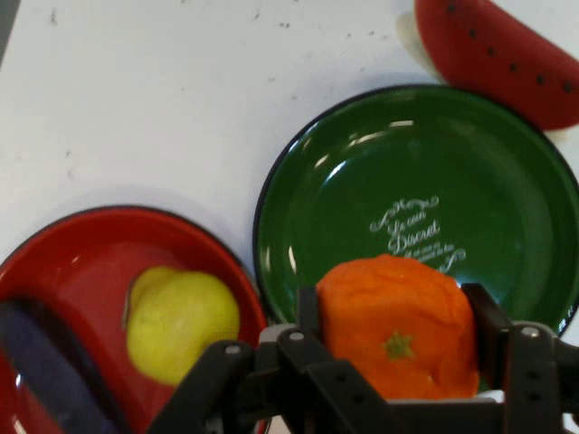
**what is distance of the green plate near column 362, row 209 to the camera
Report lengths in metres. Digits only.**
0.412

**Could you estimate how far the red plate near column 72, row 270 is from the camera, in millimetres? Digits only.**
443

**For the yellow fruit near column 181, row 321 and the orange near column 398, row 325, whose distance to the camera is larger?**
yellow fruit

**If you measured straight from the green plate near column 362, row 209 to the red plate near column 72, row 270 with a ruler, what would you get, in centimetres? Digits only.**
23.6

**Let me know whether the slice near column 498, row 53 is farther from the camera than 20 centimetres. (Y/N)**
Y

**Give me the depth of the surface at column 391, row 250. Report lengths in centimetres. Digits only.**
40.3

